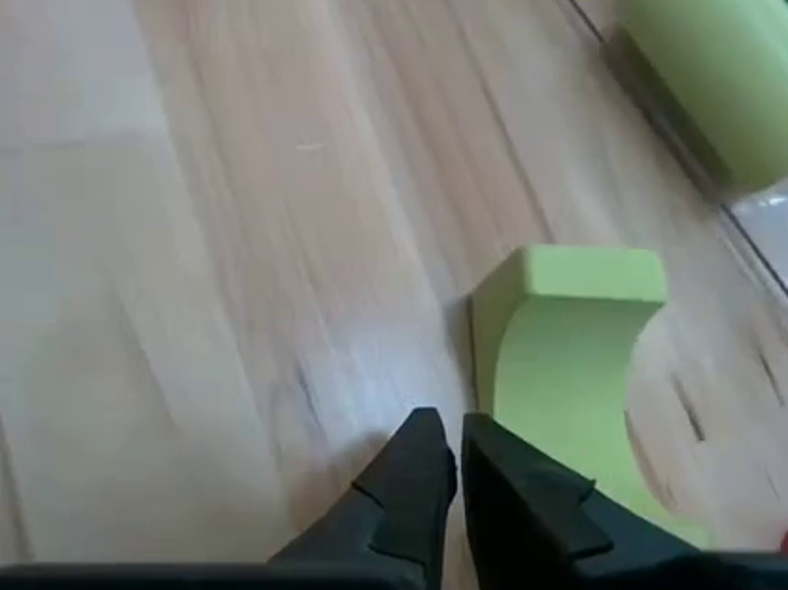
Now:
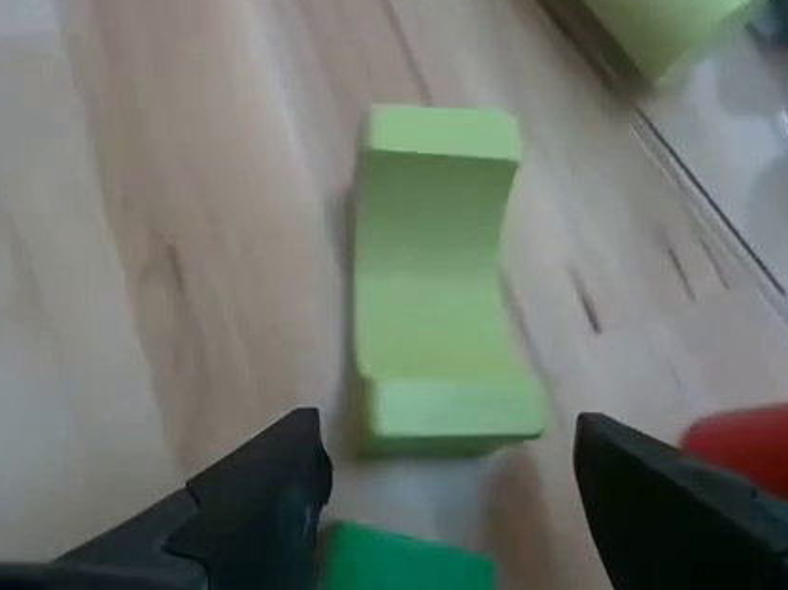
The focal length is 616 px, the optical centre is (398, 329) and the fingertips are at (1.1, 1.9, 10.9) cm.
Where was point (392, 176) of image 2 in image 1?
[541, 316]
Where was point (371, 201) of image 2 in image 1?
[516, 337]
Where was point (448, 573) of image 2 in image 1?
out of view
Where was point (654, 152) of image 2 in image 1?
[742, 254]
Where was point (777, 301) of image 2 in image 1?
out of view
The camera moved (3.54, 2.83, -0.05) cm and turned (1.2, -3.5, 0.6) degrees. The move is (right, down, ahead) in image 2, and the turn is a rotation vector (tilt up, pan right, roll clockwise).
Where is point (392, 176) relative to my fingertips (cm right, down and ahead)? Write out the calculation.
In image 1: (541, 316)
Lens distortion: small
Without the rotation = (541, 316) rotated by (-1.2, 3.5, -0.6) degrees = (581, 327)
Parallax in x = 581 - 392 = 189 px
Pixels from centre = 581 - 398 = 183 px
Depth = (focal length * move right - pixels from centre * move ahead) / parallax = (616 * 3.54 - 183 * (-0.05)) / 189 = (2180.64 - (-9.15)) / 189 = 2189.79 / 189 = 11.6 cm
Right of the camera = (x - centre x) * depth / focal length = (392 - 398) * 11.6 / 616 = -0.1 cm
Down from the camera = (y - centre y) * depth / focal length = (176 - 329) * 11.6 / 616 = -2.9 cm
From the fingertips = (right, down, depth) - fingertips = (-0.1, -2.9, 11.6) - (1.1, 1.9, 10.9) = (-1.2, -4.8, 0.7) cm
Between the fingers? no
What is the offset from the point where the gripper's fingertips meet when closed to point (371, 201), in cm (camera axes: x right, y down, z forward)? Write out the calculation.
In image 1: (516, 337)
Lens distortion: small
Without the rotation = (516, 337) rotated by (-1.2, 3.5, -0.6) degrees = (556, 349)
Parallax in x = 556 - 371 = 185 px
Pixels from centre = 556 - 398 = 158 px
Depth = (focal length * move right - pixels from centre * move ahead) / parallax = (616 * 3.54 - 158 * (-0.05)) / 185 = (2180.64 - (-7.9)) / 185 = 2188.54 / 185 = 11.8 cm
Right of the camera = (x - centre x) * depth / focal length = (371 - 398) * 11.8 / 616 = -0.5 cm
Down from the camera = (y - centre y) * depth / focal length = (201 - 329) * 11.8 / 616 = -2.5 cm
From the fingertips = (right, down, depth) - fingertips = (-0.5, -2.5, 11.8) - (1.1, 1.9, 10.9) = (-1.6, -4.4, 0.9) cm
Between the fingers? no
